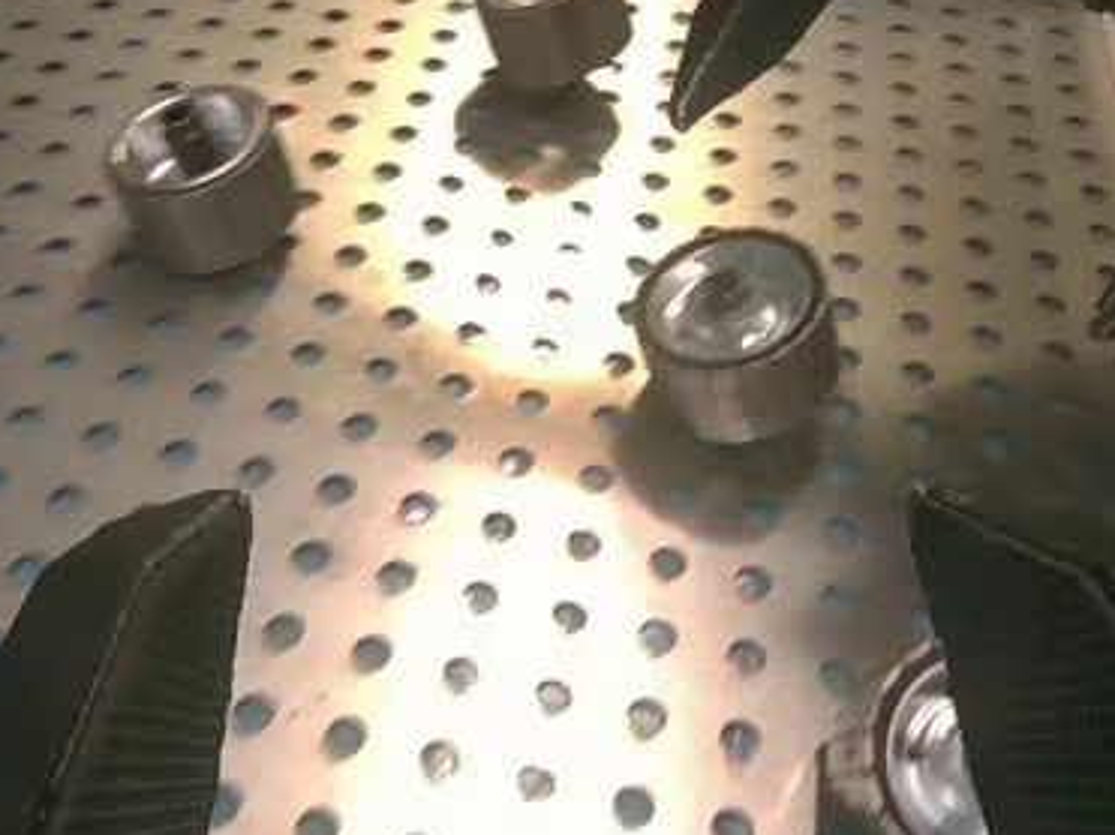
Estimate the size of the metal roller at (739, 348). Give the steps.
Physical span: about 4.1 cm
Edge pixels: (716, 232), (757, 438)
Apparent span = sqrt((757 - 716)^2 + (438 - 232)^2) = 210 px
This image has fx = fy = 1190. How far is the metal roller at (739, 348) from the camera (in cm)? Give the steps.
Depth = focal length * physical span / apparent span = 1190 * 4.1 / 210 = 23.2 cm
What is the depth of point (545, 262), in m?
0.259
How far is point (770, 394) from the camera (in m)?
0.214
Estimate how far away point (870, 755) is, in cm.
18.5
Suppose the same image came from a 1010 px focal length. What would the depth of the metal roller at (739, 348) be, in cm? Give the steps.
Depth = focal length * physical span / apparent span = 1010 * 4.1 / 210 = 19.7 cm
